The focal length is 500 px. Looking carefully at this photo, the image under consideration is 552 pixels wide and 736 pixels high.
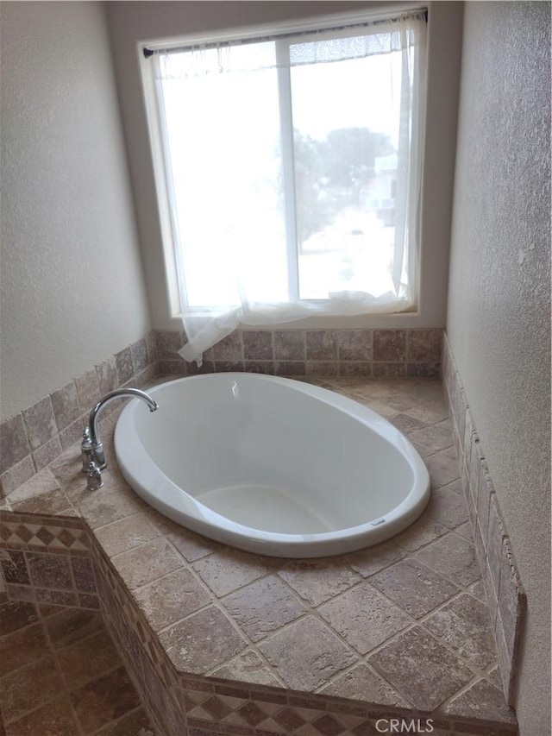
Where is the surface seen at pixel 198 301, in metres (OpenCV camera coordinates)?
(-0.41, -0.35, 2.66)

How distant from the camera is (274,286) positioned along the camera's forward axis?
2.53 metres

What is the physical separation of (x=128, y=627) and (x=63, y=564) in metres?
0.41

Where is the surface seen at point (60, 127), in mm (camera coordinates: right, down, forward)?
(-837, -936, 1952)

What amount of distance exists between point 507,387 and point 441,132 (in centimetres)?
151

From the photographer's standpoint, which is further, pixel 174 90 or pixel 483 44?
pixel 174 90

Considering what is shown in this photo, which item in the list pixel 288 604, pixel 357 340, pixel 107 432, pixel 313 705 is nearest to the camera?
pixel 313 705

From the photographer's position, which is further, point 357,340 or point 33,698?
point 357,340

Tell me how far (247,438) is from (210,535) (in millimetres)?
1051

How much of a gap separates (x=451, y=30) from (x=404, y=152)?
0.47 metres

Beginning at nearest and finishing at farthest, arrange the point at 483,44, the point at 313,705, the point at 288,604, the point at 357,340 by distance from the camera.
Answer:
1. the point at 313,705
2. the point at 288,604
3. the point at 483,44
4. the point at 357,340

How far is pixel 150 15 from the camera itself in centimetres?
222

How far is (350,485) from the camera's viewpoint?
2.06 meters

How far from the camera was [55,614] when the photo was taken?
1.78 metres

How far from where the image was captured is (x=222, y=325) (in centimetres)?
256

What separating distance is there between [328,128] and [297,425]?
1.37 meters

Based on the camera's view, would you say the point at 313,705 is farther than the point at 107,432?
No

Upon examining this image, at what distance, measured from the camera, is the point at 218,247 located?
2502 millimetres

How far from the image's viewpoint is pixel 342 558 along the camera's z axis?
137cm

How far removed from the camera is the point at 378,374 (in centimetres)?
256

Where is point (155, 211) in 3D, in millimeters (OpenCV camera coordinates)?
(-605, -785, 2523)

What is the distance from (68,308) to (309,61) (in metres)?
1.49

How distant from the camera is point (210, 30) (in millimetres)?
2197
